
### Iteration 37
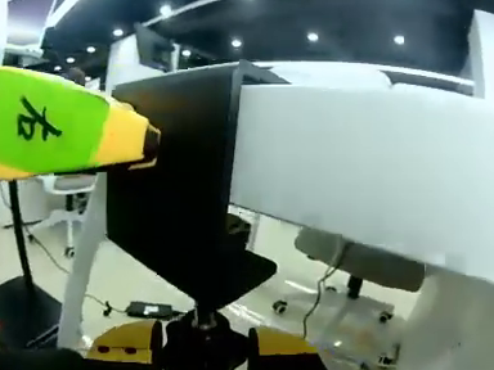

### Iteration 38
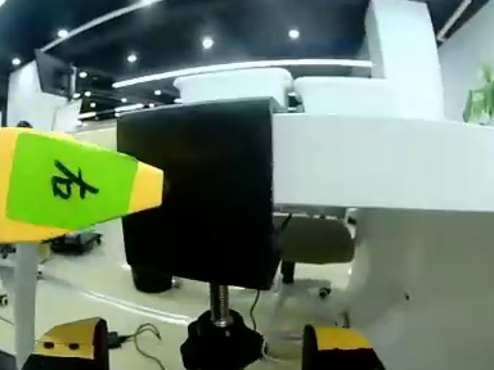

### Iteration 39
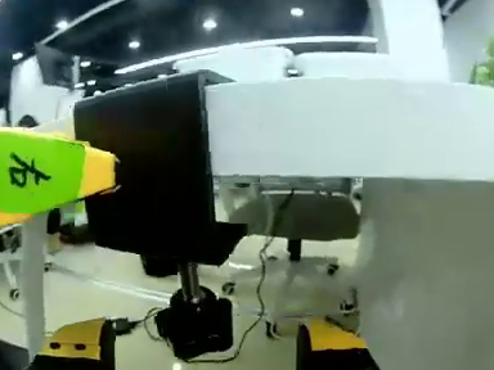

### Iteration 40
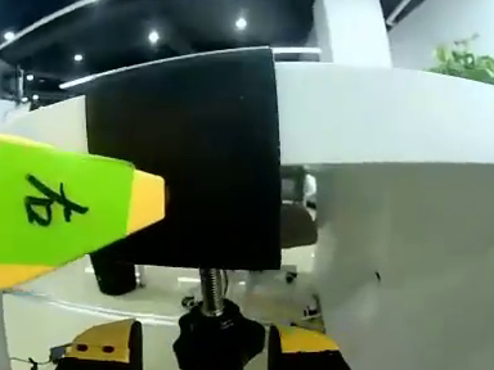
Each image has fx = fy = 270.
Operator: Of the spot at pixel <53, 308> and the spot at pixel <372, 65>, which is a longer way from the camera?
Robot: The spot at pixel <372, 65>
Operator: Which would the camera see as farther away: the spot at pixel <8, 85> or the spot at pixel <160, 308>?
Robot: The spot at pixel <8, 85>
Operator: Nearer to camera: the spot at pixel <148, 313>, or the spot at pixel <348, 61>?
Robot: The spot at pixel <148, 313>
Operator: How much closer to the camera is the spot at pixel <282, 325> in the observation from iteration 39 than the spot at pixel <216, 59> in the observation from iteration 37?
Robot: 185.9 in
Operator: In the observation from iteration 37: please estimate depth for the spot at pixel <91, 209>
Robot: Approx. 22.9 in
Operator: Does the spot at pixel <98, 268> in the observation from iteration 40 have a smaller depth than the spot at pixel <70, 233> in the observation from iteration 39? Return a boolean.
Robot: True
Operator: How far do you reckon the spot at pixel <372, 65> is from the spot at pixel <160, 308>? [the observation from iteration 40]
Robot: Approx. 123.2 in
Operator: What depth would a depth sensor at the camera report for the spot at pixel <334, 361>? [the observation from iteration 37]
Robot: Approx. 32.2 in
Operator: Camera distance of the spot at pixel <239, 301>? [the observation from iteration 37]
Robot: Approx. 46.2 in
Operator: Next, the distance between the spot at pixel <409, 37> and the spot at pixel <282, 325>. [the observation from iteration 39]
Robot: Approx. 119.9 in
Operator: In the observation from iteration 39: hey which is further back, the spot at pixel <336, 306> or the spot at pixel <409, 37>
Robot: The spot at pixel <409, 37>
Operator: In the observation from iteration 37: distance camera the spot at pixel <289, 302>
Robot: Approx. 47.7 in
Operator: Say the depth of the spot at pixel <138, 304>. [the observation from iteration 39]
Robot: Approx. 42.1 in
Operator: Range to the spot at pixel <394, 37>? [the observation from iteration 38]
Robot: Approx. 95.8 in
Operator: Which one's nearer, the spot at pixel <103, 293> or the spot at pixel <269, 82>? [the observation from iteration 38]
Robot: The spot at pixel <269, 82>
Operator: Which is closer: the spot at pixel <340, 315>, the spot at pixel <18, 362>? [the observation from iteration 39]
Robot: The spot at pixel <18, 362>
